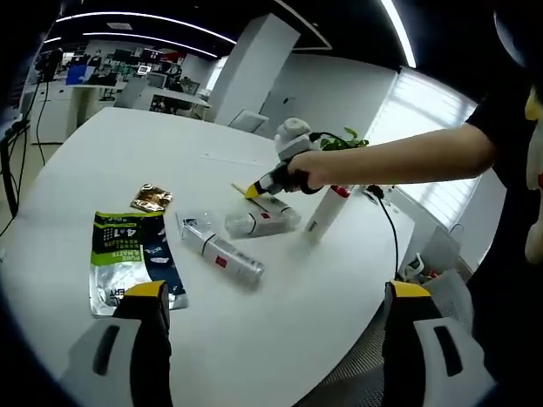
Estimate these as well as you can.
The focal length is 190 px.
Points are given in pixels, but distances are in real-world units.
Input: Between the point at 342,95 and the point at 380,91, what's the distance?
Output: 0.67 m
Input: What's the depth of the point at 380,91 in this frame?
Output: 2.06 m
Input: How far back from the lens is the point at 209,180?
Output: 0.43 m
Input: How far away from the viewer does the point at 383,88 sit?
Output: 2.02 m
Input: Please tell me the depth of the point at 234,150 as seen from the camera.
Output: 0.72 m
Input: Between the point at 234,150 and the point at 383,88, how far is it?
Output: 2.74 m
